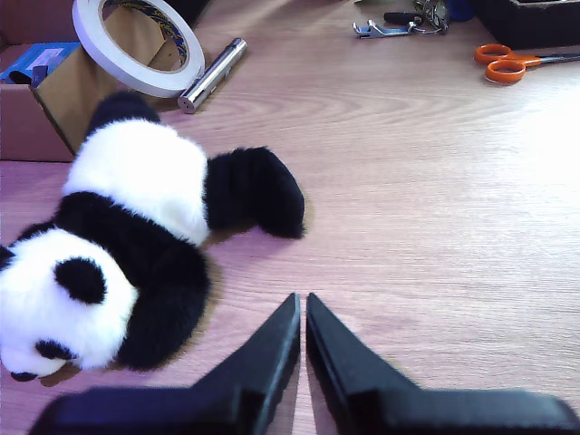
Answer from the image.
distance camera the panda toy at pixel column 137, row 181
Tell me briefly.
Looks like 22.9cm.

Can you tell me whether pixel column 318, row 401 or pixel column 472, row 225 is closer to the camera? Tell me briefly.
Going with pixel column 318, row 401.

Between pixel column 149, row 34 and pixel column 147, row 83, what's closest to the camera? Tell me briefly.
pixel column 147, row 83

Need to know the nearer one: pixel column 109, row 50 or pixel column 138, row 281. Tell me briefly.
Pixel column 138, row 281 is nearer.

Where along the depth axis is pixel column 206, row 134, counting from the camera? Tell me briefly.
Looks like 34.2cm.

